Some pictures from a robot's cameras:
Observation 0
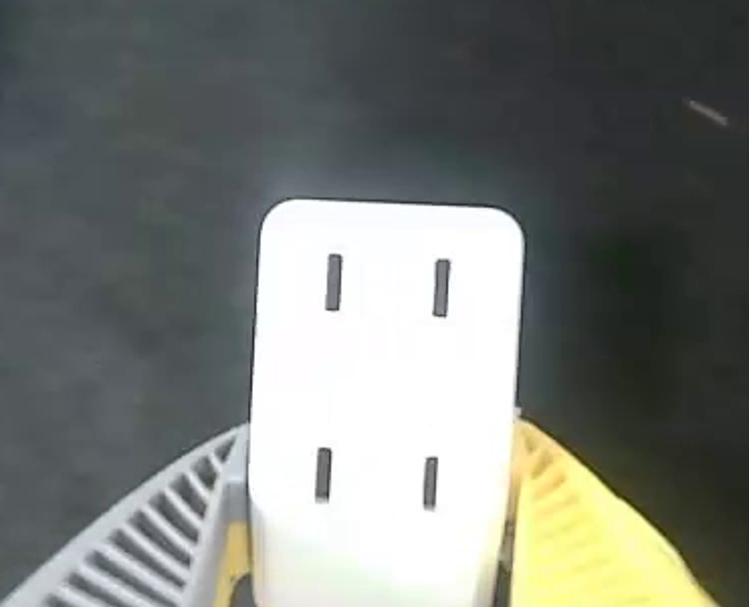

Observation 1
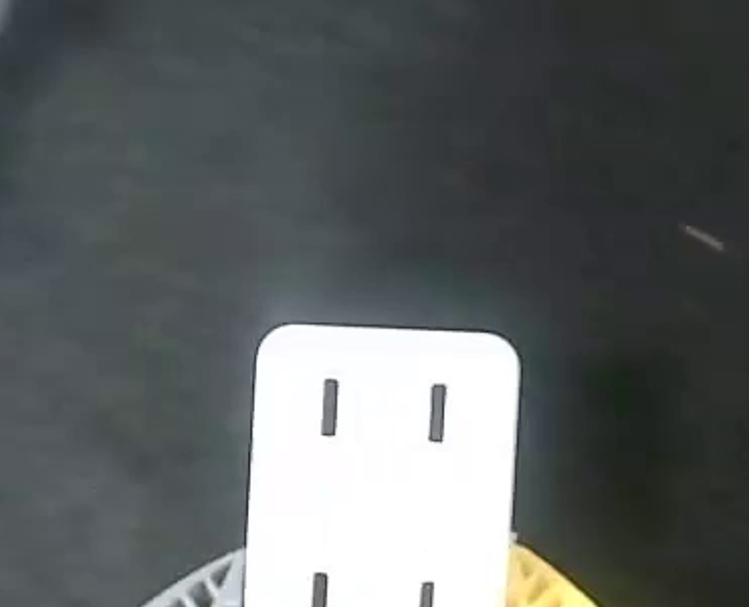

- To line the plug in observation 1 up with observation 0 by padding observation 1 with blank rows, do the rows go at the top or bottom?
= bottom
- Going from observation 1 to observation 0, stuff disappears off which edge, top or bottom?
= top
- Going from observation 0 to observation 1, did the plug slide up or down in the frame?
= down
